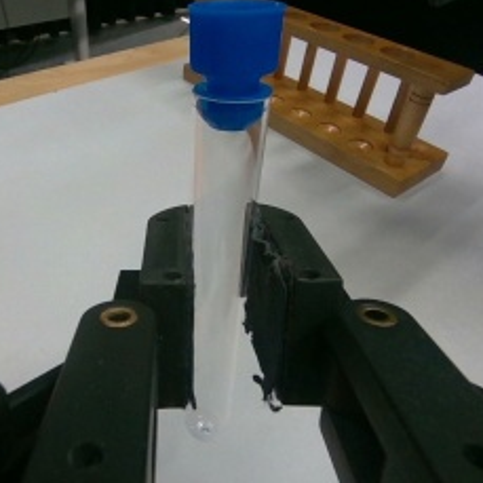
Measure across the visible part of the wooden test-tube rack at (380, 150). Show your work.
Real size: about 9.2 cm
Opposite edges: (338, 166), (382, 38)
Size in pixels = sqrt((382 - 338)^2 + (166 - 38)^2) = 135 px
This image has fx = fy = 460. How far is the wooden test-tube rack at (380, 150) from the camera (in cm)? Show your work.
Depth = focal length * real size / size in pixels = 460 * 9.2 / 135 = 31.3 cm
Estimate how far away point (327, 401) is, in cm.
7.8
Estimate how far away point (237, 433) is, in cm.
19.2
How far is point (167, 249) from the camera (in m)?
0.086
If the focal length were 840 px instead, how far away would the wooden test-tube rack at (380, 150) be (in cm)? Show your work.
Depth = focal length * real size / size in pixels = 840 * 9.2 / 135 = 57.2 cm
